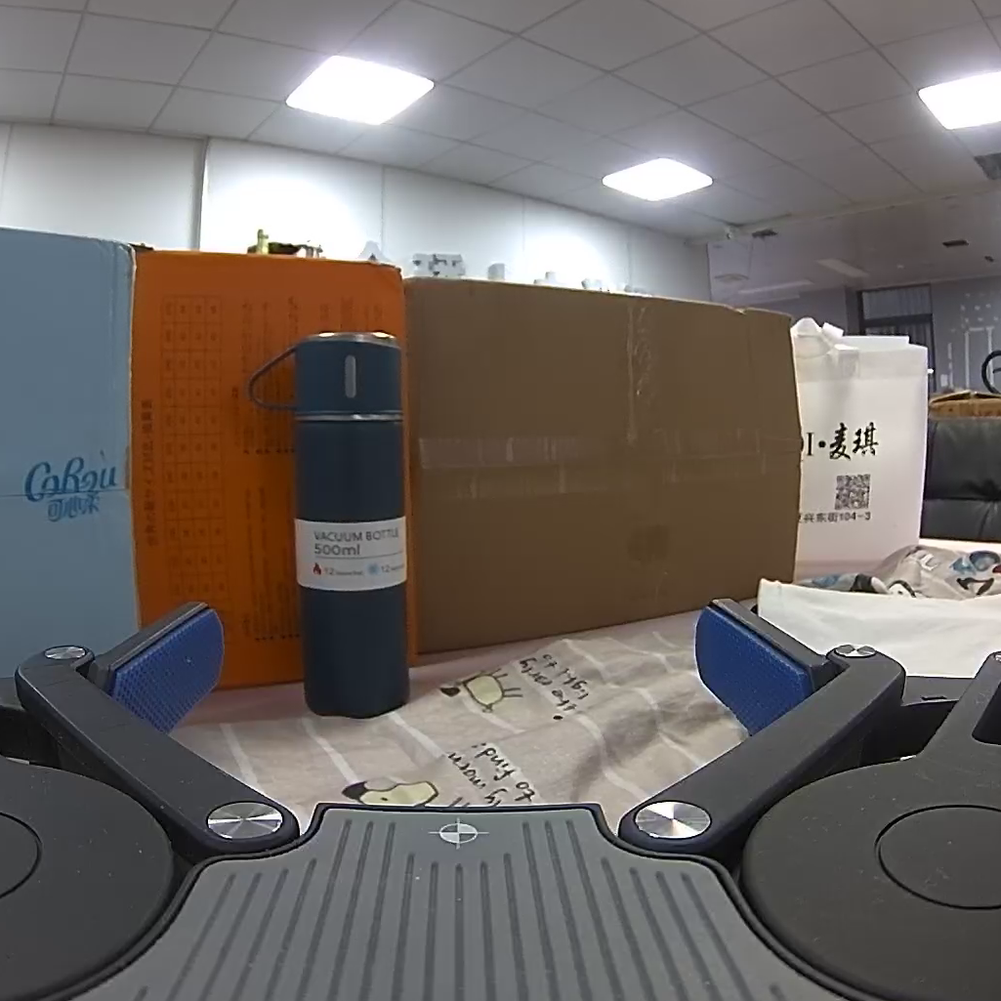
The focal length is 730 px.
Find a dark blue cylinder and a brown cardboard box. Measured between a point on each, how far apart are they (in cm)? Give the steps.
Dark blue cylinder: pixel (348, 372), depth ≈ 39.3 cm
Brown cardboard box: pixel (607, 451), depth ≈ 57.6 cm
Gap in the image plane ≈ 18.4 cm
Depth gap = 57.6 - 39.3 = 18.3 cm
Total distance = √(gap in the image plane² + depth gap²) = √(18.4² + 18.3²) = 26.0 cm
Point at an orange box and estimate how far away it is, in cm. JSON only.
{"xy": [212, 469], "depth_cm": 43.6}
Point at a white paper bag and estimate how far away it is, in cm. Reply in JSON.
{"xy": [857, 386], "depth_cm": 72.4}
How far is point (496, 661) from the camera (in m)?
0.494
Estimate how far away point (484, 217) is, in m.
4.822
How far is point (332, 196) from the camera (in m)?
4.187
